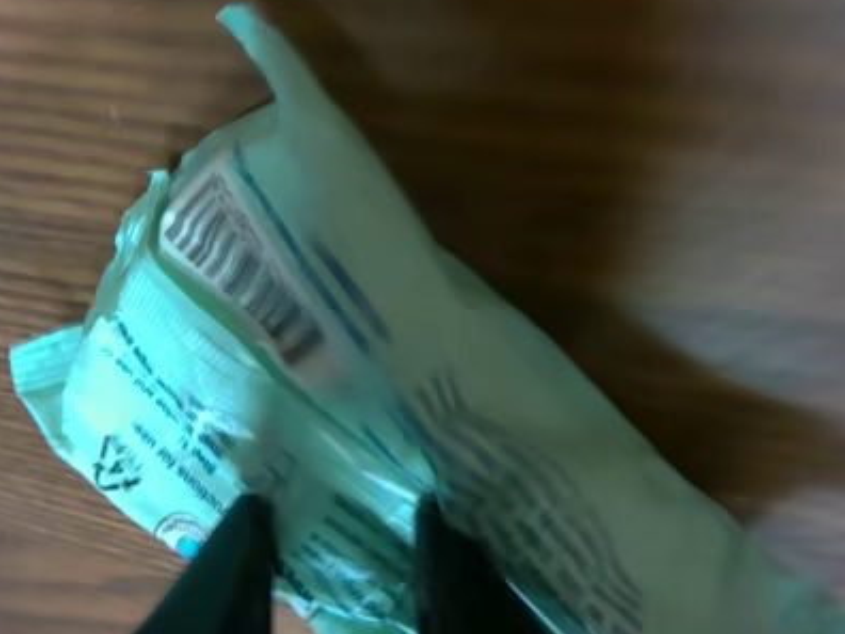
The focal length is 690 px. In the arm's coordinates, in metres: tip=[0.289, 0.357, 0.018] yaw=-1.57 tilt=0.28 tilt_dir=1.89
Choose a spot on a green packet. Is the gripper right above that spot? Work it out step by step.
Green packet: pixel (295, 366)
Where the gripper would land: (361, 534)
Error right in the picture ≈ -0.009 m
Error up in the picture ≈ 0.027 m
Picture right, in the arm's axes = (cos(yaw), sin(yaw)) = (cos(-1.57), sin(-1.57)) = (0.001, -1.000)
Picture up, in the arm's axes = (-sin(yaw), cos(yaw)) = (1.000, 0.001)
Move = error right × picture right + error up × picture up = -0.009 × (0.001, -1.000) + 0.027 × (1.000, 0.001) = (0.027, 0.009) m
Goal = tip + move = (0.289, 0.357) + (0.027, 0.009) = (0.316, 0.366) m
Length of the move = √(0.027² + 0.009²) = 0.028 m
Lined up (within 0.02 m)? 0.028 ≥ 0.02, so no
